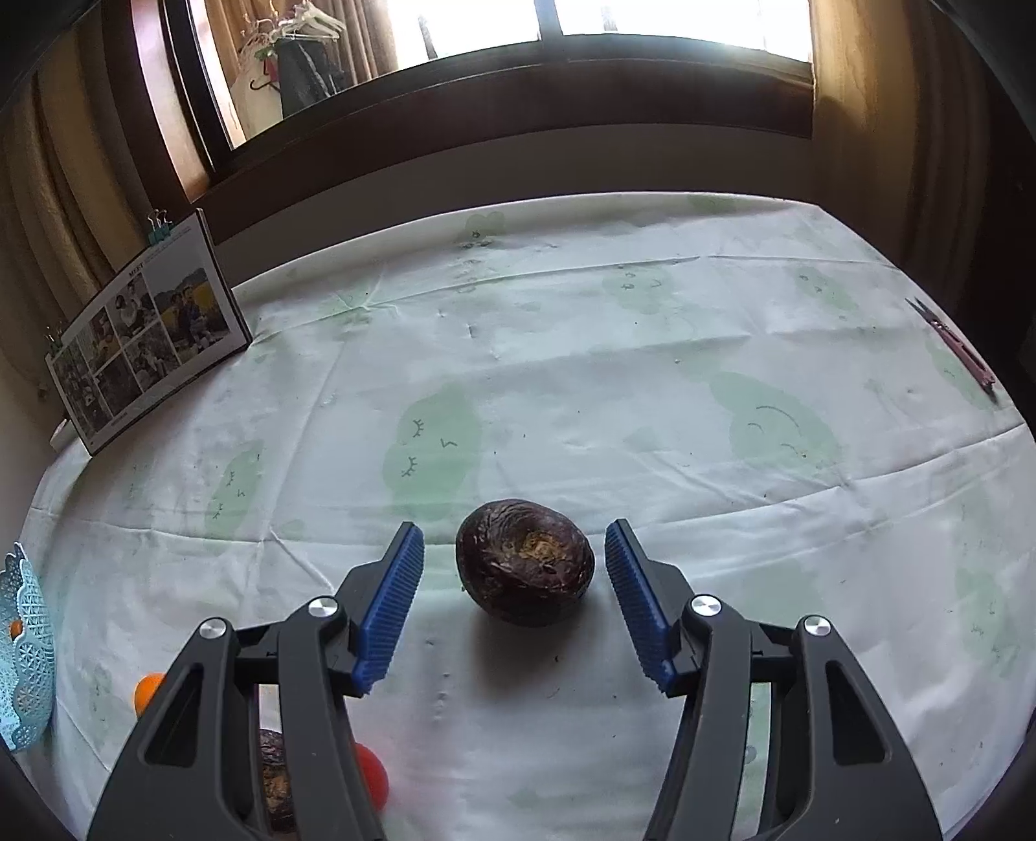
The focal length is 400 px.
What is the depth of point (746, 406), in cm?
15.6
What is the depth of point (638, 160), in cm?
49.8
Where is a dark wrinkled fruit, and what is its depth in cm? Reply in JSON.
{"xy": [524, 570], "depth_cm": 10.6}
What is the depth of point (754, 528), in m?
0.120
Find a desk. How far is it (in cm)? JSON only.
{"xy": [647, 387], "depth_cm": 17.5}
